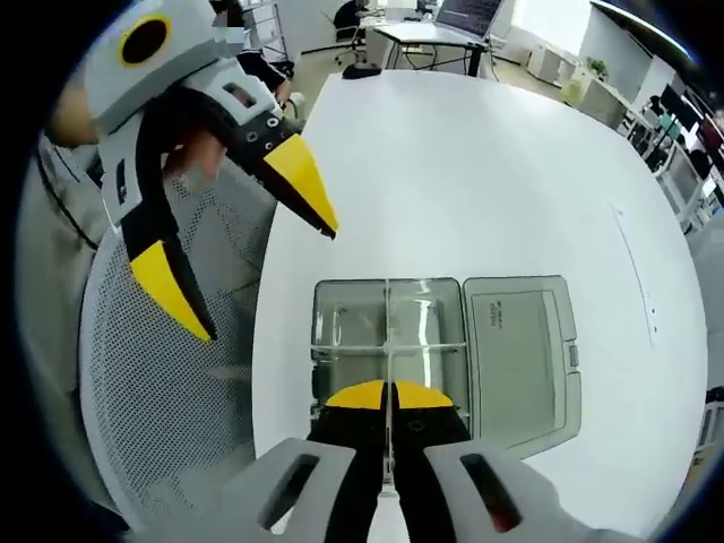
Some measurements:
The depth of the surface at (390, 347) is 8 inches.
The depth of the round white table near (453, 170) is 12 inches.
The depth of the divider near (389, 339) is 8 inches.
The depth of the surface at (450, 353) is 8 inches.
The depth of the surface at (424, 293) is 8 inches.
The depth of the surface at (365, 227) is 10 inches.
